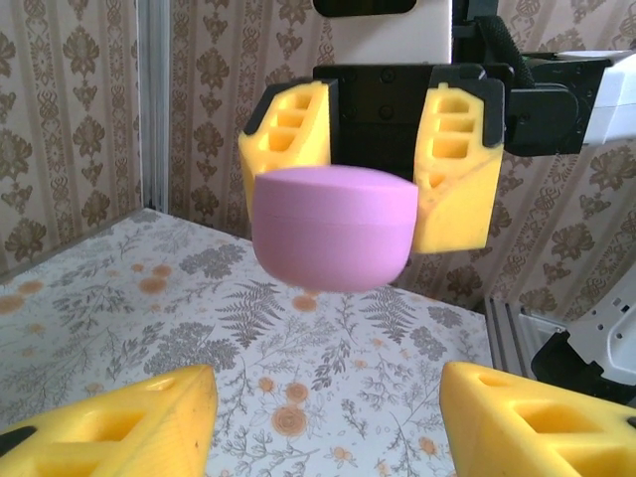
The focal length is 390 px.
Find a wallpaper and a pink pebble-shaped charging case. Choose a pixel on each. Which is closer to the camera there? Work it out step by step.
Wallpaper: pixel (70, 119), depth ≈ 61.3 cm
Pink pebble-shaped charging case: pixel (334, 226), depth ≈ 7.6 cm
Comparison: 7.6 < 61.3
Closer: pink pebble-shaped charging case
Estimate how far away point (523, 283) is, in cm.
71.9
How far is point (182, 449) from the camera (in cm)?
7.3
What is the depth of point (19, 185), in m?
0.566
